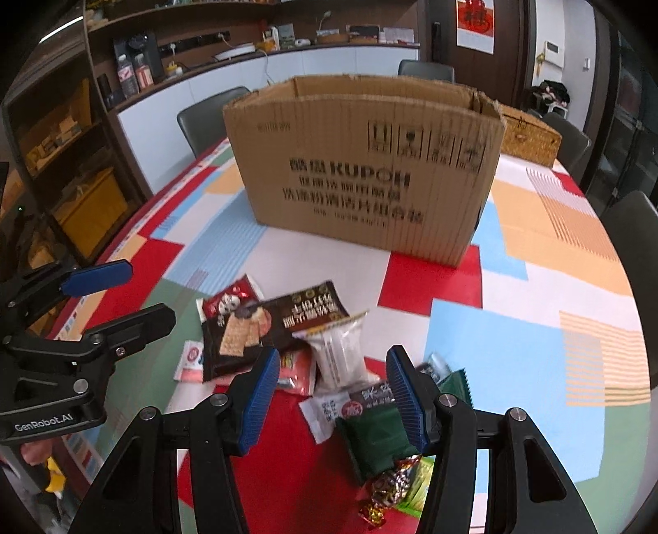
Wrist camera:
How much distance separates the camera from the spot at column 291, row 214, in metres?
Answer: 0.256 metres
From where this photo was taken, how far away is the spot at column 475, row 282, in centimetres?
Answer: 21.9 centimetres
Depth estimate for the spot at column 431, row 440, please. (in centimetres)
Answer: 6.3 centimetres
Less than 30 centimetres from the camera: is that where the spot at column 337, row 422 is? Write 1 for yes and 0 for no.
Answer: 1
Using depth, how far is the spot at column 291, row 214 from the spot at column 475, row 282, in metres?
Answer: 0.198 metres
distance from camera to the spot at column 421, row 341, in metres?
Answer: 0.191 metres
